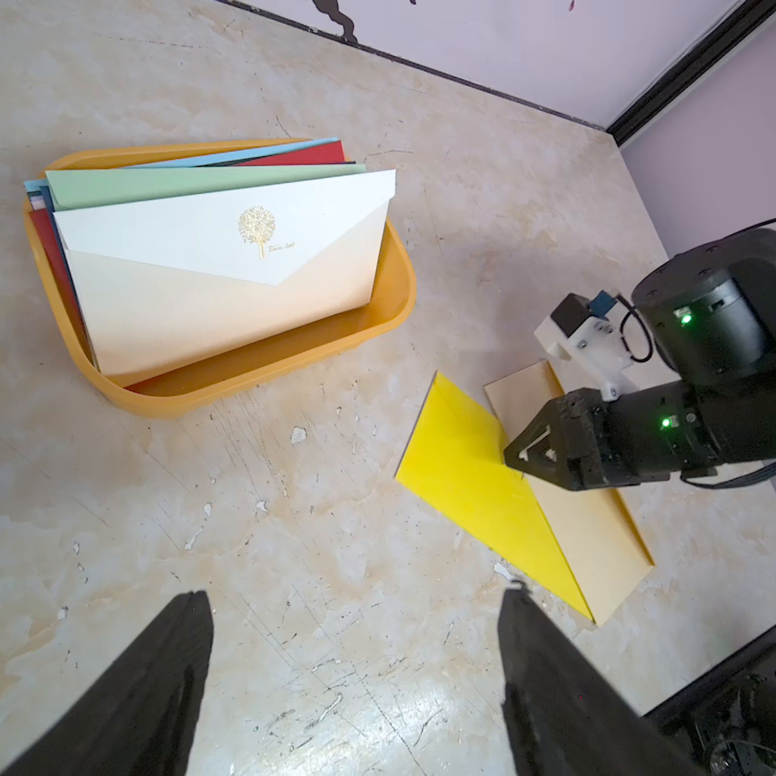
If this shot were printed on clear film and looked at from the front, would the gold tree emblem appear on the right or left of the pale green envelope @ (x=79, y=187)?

right

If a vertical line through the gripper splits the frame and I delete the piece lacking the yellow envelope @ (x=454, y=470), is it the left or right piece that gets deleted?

left

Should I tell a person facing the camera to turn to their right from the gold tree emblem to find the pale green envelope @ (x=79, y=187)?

yes

